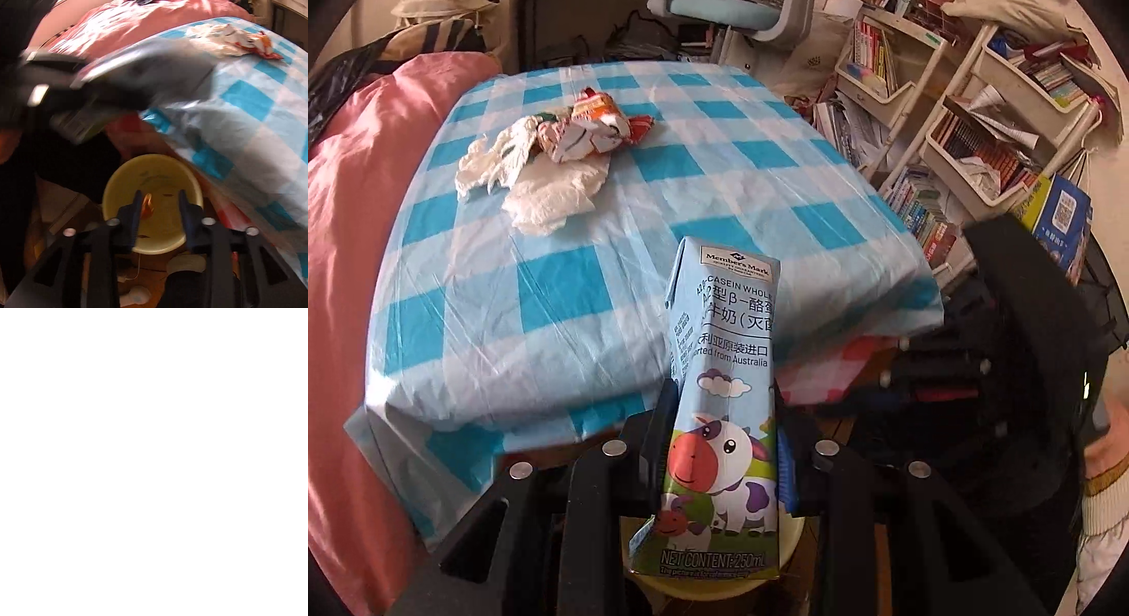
how far away is the yellow bin at x=113, y=187 from the spot at x=165, y=112
Tell me briefly.
Answer:
Best guess: 0.232m.
Which is the far one, the yellow bin at x=113, y=187 or the spot at x=235, y=244? Answer in a sentence.
Answer:
The yellow bin at x=113, y=187 is more distant.
I want to know how far the spot at x=165, y=112 is from the camera. Answer in a sentence.
Answer:
The spot at x=165, y=112 sits about 0.155m away.
What depth does the camera see the spot at x=262, y=222 at? Tell me briefly.
Answer:
Estimated at 0.112m.
Tell me how far into the scene the spot at x=190, y=233 sits, measured from the camera. Tell me briefly.
Answer:
0.070m from the camera.
